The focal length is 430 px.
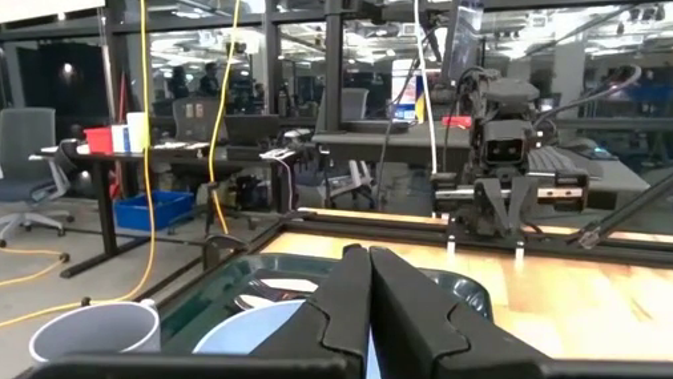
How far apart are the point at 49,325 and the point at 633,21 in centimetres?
426.1

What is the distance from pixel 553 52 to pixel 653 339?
3.644 metres

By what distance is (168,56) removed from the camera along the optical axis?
3.976 m

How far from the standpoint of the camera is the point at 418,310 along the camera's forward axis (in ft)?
0.233

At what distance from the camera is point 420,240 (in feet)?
2.490

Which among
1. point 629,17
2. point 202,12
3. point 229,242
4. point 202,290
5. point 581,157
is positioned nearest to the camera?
point 202,290

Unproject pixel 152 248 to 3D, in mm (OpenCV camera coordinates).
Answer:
(-1228, 390, 2802)

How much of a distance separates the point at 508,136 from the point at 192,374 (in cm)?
58.2

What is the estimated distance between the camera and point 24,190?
124.52 inches

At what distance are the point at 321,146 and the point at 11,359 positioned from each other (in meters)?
1.644

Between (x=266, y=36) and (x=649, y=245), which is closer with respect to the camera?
(x=649, y=245)

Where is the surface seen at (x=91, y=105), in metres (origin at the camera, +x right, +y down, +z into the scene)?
(-2.322, -0.793, 3.950)

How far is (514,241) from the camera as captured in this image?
721 millimetres

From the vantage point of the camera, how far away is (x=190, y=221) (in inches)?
134.87

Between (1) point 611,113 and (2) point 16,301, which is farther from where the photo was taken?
(1) point 611,113

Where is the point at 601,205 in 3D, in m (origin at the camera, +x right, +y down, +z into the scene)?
(0.569, 0.035, 0.948)

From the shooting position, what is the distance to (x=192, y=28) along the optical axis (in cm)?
388.4

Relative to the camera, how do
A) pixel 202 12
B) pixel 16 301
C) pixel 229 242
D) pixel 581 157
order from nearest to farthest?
pixel 229 242, pixel 581 157, pixel 16 301, pixel 202 12

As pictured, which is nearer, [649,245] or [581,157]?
[649,245]

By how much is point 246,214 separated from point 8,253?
5.601 feet

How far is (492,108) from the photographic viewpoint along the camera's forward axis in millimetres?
605

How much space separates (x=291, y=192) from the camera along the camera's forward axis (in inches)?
91.83

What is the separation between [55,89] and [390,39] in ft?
10.510
